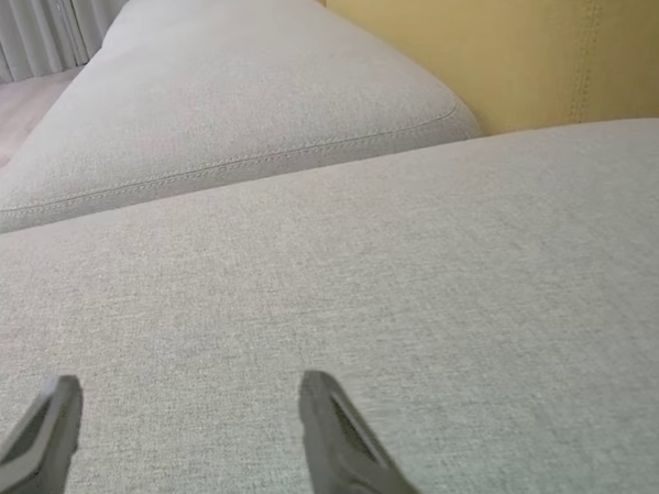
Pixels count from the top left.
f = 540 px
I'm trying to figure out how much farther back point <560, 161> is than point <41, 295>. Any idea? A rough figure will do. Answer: The camera's distance to point <560, 161> is greater than its distance to point <41, 295> by 11cm.
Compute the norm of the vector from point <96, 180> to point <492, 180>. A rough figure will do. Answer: The distance separating point <96, 180> and point <492, 180> is roughly 39cm.
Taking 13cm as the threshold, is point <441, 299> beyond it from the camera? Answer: Yes
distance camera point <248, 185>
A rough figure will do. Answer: The camera depth at point <248, 185> is 40cm.
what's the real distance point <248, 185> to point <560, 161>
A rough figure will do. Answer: The estimated distance from point <560, 161> to point <248, 185> is 19cm.
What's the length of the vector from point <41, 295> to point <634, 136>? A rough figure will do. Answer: Measured point to point, point <41, 295> and point <634, 136> are 38cm apart.
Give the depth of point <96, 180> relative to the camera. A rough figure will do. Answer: The distance from the camera to point <96, 180> is 55cm.
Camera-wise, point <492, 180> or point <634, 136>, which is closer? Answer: The nearer to the camera, of point <492, 180> and point <634, 136>, is point <492, 180>.
